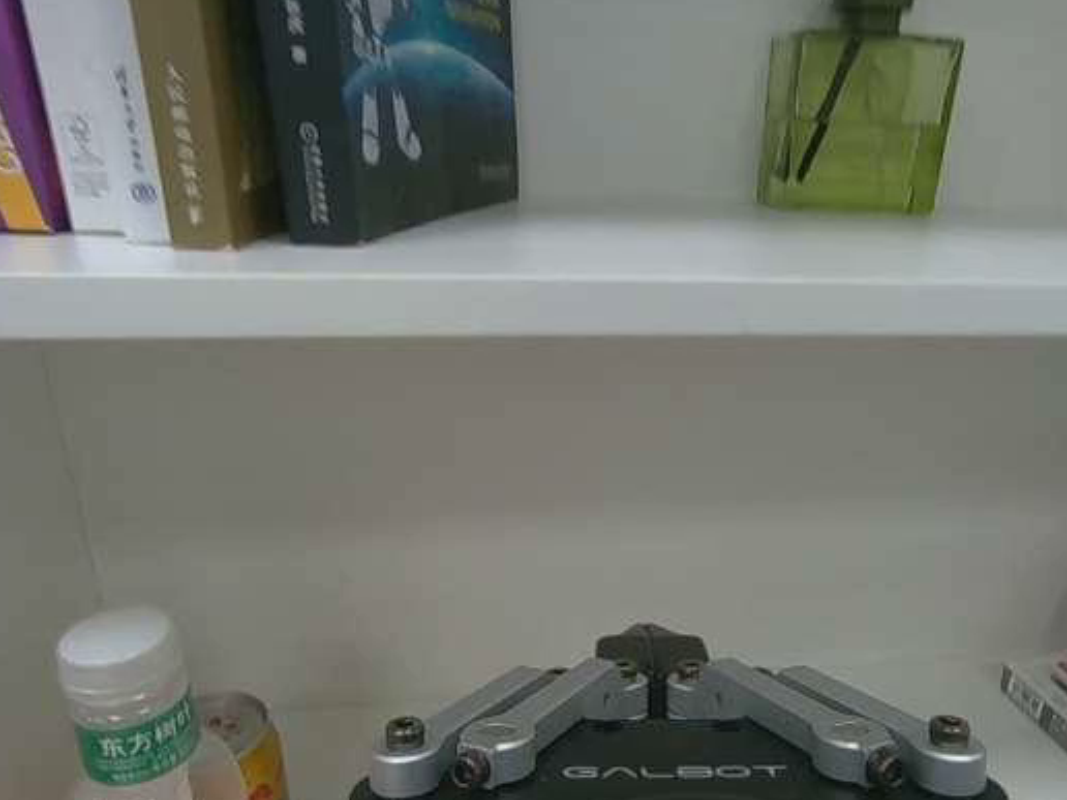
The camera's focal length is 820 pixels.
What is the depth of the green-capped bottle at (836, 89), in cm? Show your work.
Real size ~ 9.6 cm
Opposite edges: (770, 83), (952, 100)
Size in pixels = sqrt((952 - 770)**2 + (100 - 83)**2) = 183 px
Depth = focal length * real size / size in pixels = 820 * 9.6 / 183 = 43.0 cm
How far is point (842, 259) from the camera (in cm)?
28.4
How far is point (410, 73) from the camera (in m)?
0.306
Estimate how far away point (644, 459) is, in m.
0.527
